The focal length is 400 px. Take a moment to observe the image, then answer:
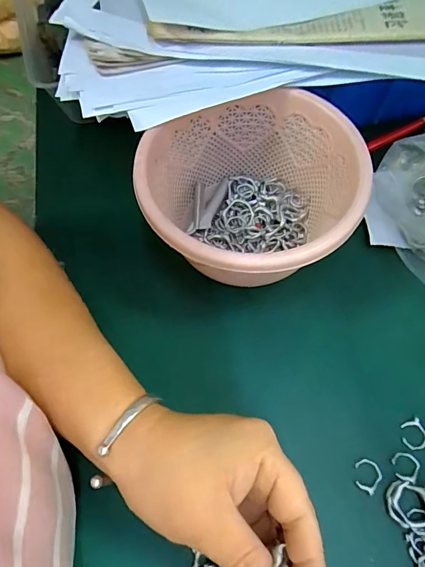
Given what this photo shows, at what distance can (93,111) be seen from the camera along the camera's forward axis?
26.8 cm

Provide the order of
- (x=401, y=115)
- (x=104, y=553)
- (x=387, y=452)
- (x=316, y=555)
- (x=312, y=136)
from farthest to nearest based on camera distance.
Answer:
(x=401, y=115) > (x=312, y=136) > (x=387, y=452) > (x=104, y=553) > (x=316, y=555)

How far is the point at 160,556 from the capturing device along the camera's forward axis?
0.240m

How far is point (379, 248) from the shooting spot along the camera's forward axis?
0.323 m

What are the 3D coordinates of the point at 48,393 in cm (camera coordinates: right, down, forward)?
(-9.0, 6.0, 22.1)

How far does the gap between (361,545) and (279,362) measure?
11.9cm

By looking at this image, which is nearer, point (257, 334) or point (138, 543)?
point (138, 543)

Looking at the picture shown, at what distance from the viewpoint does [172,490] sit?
0.603ft

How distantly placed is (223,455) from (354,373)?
13.4 cm

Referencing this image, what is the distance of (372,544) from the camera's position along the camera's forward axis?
24.4 cm

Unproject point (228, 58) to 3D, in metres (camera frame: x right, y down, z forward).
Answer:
(0.012, -0.160, 0.286)

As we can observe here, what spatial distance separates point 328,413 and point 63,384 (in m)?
0.173

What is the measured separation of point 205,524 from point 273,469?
0.128 feet

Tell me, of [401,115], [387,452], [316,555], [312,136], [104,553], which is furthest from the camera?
[401,115]

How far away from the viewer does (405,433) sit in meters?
0.269

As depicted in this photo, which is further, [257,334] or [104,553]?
[257,334]

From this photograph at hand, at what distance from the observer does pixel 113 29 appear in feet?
0.975

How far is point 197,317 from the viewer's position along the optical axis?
305 mm

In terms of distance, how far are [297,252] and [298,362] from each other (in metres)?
0.094

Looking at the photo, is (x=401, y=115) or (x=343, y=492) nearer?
(x=343, y=492)

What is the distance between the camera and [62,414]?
21.9cm

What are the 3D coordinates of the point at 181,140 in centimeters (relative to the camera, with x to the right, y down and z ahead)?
(-2.3, -10.6, 29.8)

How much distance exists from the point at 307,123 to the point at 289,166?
0.041 m
